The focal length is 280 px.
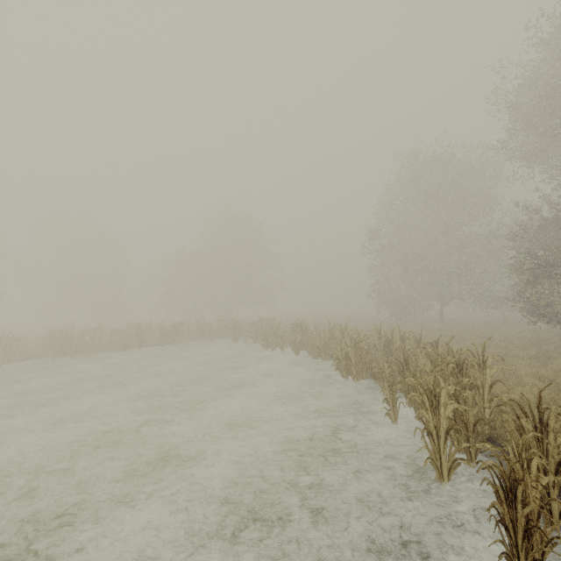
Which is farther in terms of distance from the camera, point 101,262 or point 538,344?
point 101,262

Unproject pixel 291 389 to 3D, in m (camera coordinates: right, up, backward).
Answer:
(0.43, -4.33, -11.13)

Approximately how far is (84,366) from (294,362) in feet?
38.9

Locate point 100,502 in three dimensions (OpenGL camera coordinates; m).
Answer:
(-3.37, -4.15, -5.24)

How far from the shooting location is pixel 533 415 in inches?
156

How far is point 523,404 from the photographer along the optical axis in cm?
703

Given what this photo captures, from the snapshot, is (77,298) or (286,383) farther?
(77,298)

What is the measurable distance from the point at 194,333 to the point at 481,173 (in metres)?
31.1

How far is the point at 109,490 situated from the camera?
5.60 metres

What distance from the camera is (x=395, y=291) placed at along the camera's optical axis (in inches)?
1222

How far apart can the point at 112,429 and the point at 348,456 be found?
692 centimetres

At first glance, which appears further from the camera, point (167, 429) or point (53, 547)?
point (167, 429)

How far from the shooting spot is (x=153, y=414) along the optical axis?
9484 millimetres

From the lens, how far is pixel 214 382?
1282 centimetres

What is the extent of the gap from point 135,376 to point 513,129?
84.7ft

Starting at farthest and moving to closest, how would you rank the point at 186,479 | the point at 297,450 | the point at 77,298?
the point at 77,298 > the point at 297,450 > the point at 186,479

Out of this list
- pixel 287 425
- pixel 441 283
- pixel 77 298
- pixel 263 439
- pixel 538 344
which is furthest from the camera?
pixel 77 298

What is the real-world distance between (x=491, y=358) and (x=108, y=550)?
8.21 m

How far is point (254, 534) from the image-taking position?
4.32 meters

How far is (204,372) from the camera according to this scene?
14.7 meters

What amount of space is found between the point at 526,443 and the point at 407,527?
209cm
